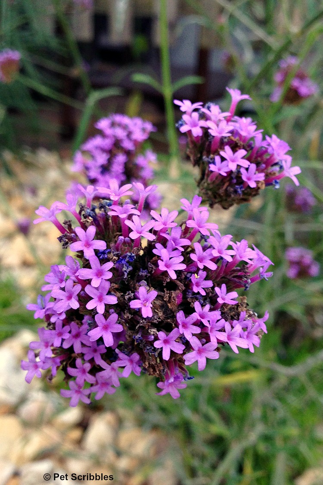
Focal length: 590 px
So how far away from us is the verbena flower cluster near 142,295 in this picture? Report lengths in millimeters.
135 mm

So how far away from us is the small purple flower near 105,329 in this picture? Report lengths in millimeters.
134 mm

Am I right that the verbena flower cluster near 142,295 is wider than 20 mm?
Yes

